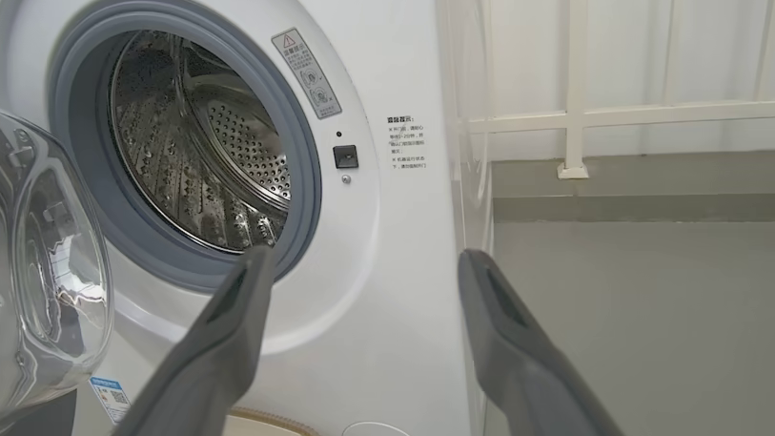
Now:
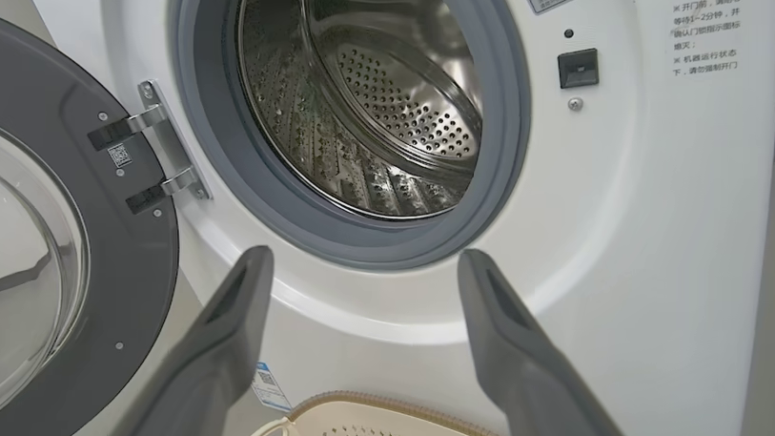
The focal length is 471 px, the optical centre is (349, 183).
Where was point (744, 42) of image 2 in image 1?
[427, 153]
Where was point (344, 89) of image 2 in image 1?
[213, 138]
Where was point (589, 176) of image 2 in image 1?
[358, 228]
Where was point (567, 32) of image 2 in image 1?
[338, 133]
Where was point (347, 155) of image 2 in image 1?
[211, 195]
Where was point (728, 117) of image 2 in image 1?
[425, 196]
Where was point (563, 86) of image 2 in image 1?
[338, 166]
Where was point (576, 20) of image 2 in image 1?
[342, 126]
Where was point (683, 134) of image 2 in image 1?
[402, 204]
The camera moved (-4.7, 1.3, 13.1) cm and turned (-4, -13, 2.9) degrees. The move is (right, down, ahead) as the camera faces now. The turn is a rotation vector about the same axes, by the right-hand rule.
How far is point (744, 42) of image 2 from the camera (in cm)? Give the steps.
Same point in image 1: (427, 153)
Lens distortion: too large to triangulate
Depth ≈ 22.2 cm
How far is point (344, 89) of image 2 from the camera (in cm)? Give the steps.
Same point in image 1: (213, 138)
Lens distortion: small
With the camera's turn undone = (213, 138) rotated by (4, 13, -2.9) degrees = (320, 111)
Parallax in x = 320 − 344 = -24 px
Pixels from centre = 320 − 349 = -29 px
Depth = (focal length × move right − pixels from centre × move ahead) ÷ parallax = (471 × (-4.7) − (-29) × 13.1) ÷ (-24) = (-2213.7 − (-379.9)) ÷ (-24) = -1833.8 ÷ (-24) = 76.4 cm
